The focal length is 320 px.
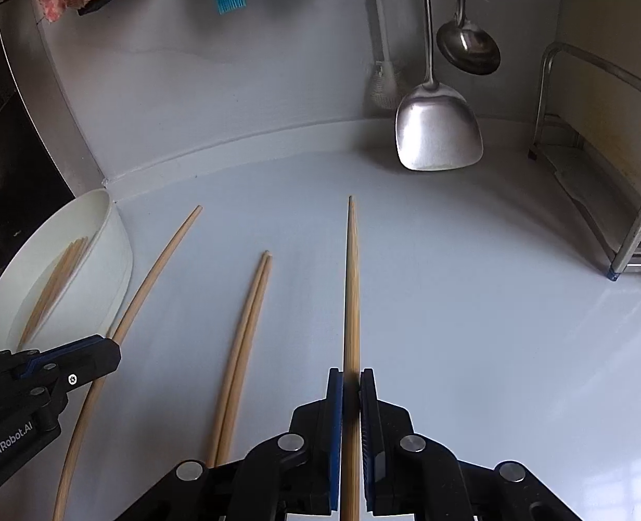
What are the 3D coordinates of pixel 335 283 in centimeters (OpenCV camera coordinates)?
(1.2, 1.8, 24.7)

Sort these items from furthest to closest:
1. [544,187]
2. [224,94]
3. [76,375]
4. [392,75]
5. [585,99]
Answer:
[224,94] → [392,75] → [544,187] → [585,99] → [76,375]

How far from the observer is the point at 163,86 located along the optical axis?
1.175 feet

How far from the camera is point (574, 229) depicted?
238 mm

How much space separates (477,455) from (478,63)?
0.330 meters

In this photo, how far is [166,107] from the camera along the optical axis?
383 mm

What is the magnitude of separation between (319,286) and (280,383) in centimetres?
8.3

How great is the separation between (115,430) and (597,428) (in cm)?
34.9

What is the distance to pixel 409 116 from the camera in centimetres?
29.4

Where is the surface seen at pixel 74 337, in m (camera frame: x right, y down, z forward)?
(-0.216, 0.055, 0.211)

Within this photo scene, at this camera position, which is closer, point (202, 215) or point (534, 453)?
point (534, 453)

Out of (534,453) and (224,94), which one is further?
(224,94)

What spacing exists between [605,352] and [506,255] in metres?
0.115

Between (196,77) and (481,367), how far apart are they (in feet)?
1.465

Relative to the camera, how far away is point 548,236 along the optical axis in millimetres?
239

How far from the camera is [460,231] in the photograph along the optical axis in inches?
10.29

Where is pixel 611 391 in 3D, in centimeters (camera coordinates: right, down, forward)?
(19.5, 8.0, 13.3)

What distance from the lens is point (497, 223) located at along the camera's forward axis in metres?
0.261

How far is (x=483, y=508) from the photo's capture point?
0.165 ft

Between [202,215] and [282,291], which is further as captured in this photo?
[202,215]

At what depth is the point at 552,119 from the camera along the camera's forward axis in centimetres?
29.2

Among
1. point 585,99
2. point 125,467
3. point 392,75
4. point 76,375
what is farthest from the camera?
point 392,75

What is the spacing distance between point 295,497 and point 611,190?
397 mm
